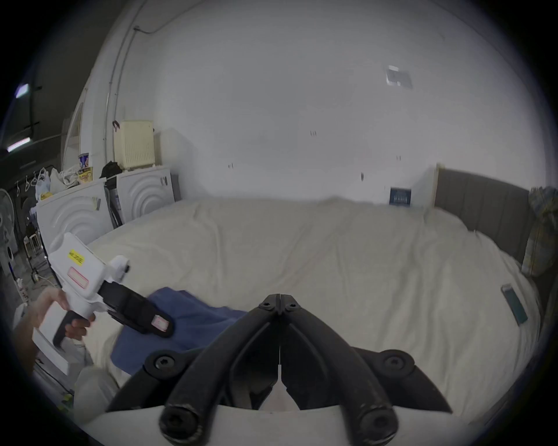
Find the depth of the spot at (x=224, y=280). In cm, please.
36.4
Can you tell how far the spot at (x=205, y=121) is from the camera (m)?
1.155
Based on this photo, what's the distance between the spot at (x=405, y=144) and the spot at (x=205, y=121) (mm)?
1581
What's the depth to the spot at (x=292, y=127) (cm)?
102.6
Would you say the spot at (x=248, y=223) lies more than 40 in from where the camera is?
No.
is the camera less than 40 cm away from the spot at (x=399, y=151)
No.
